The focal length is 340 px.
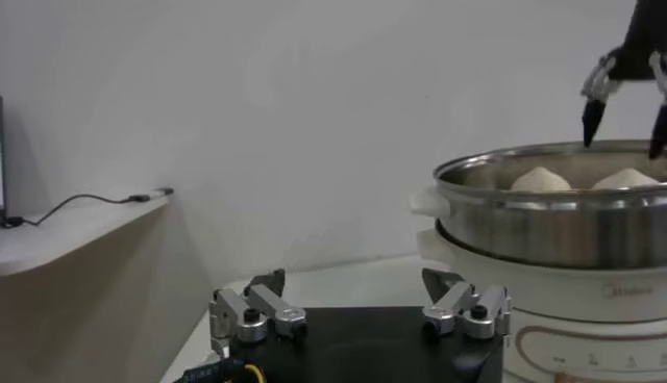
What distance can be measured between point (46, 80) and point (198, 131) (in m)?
0.315

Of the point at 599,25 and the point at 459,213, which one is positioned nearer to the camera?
the point at 459,213

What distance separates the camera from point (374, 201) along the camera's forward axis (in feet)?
2.360

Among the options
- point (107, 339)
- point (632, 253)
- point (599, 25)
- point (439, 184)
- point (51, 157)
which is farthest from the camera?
point (107, 339)

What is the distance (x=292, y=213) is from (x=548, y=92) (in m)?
0.568

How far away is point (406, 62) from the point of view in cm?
66.0

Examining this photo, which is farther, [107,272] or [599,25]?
[107,272]

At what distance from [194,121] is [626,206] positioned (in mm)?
686

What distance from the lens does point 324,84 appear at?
0.671 m

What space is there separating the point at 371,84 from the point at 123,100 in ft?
1.633

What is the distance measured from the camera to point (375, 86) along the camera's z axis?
670 mm

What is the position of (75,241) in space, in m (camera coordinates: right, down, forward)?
(-0.353, 0.064, 0.458)

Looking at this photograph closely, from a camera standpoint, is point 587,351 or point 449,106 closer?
point 587,351

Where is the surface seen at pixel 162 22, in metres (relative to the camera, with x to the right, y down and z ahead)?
(-0.336, -0.331, 0.652)

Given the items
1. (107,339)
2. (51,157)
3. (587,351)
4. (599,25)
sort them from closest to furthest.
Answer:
(587,351), (599,25), (51,157), (107,339)

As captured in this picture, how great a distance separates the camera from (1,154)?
0.659 meters

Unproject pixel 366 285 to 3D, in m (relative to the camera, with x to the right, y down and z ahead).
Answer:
(0.055, 0.171, 0.643)

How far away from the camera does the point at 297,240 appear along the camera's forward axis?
740 mm

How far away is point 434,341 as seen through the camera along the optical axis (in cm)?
14.9

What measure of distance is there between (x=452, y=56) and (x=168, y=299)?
795 millimetres

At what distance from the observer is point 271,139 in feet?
2.280

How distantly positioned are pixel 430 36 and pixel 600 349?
0.561 m

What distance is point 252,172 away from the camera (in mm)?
709
